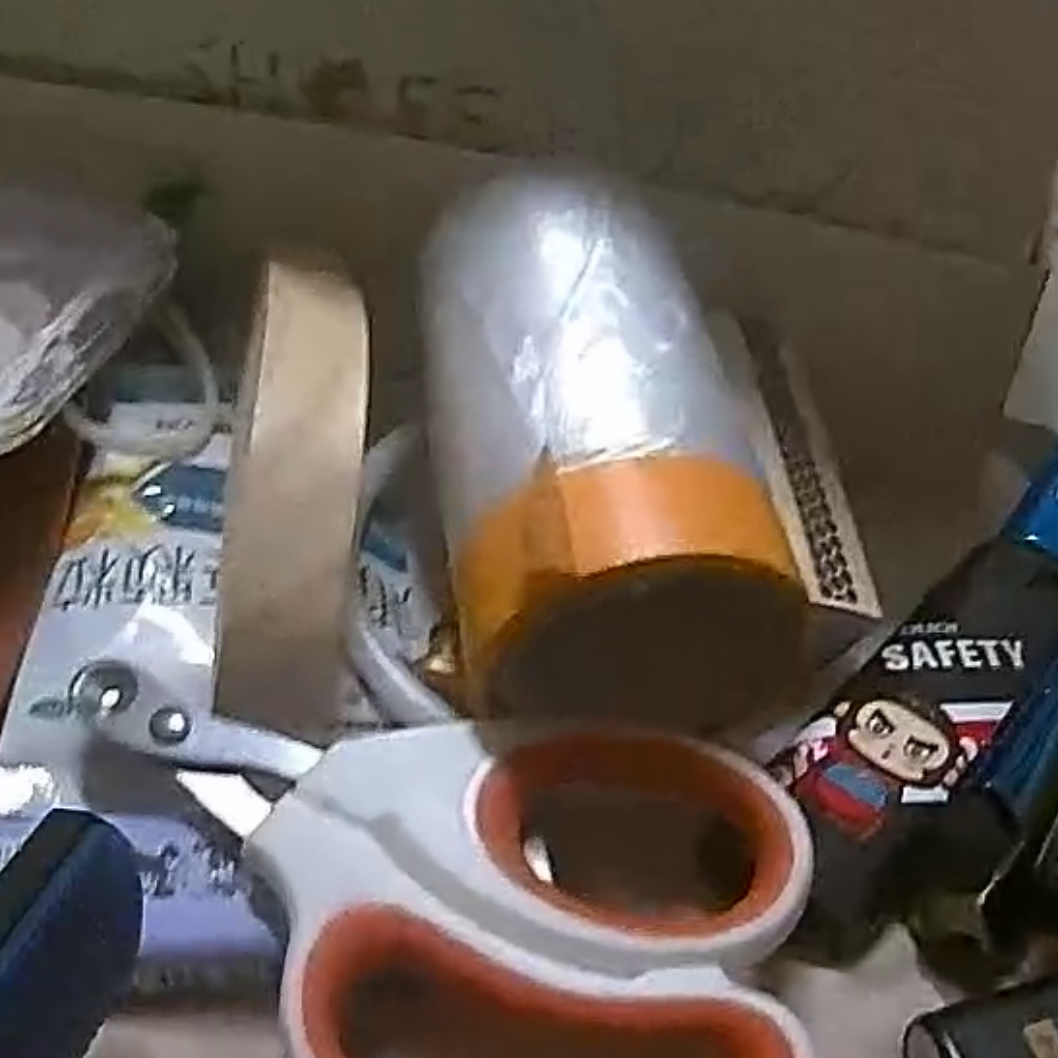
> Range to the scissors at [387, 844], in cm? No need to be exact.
Roughly 12 centimeters from the viewpoint.
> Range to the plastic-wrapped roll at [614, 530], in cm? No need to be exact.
Roughly 13 centimeters from the viewpoint.
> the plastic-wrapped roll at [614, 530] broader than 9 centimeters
no
